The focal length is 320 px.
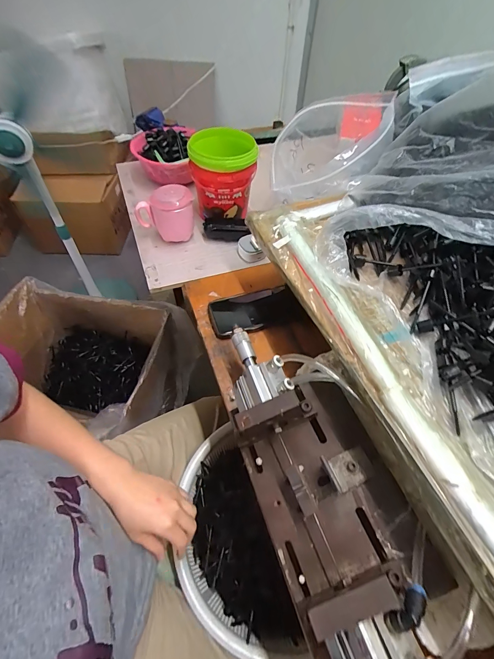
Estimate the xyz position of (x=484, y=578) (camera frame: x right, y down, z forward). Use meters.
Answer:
(0.176, 0.184, 0.237)

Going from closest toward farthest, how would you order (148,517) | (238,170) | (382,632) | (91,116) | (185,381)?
(382,632)
(148,517)
(238,170)
(185,381)
(91,116)

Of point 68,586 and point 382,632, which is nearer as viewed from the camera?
point 68,586

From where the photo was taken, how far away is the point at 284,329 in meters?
0.538

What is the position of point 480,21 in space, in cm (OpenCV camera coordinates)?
(67.8, -89.2, 93.1)

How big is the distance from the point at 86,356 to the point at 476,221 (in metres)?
1.085

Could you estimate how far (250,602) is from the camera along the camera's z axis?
489 mm

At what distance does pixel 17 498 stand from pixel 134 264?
1.595m

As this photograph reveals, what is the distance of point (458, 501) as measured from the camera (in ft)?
0.844

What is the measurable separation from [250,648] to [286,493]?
0.259 m

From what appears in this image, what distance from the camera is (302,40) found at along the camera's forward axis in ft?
4.790

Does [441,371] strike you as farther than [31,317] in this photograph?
No

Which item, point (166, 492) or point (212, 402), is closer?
point (166, 492)

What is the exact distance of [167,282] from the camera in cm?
59.9

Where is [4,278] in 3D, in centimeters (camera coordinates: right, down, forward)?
(-129.2, -27.2, 171.0)

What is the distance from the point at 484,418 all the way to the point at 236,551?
40.7 centimetres

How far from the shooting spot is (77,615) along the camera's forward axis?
0.713 ft

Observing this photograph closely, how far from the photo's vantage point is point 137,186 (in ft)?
2.581

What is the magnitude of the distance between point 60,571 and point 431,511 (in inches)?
11.44

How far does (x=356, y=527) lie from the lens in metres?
0.336

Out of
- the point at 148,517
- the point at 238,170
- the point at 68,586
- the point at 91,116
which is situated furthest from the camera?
the point at 91,116

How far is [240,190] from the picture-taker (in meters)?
0.639

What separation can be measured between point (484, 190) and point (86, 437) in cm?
54.8
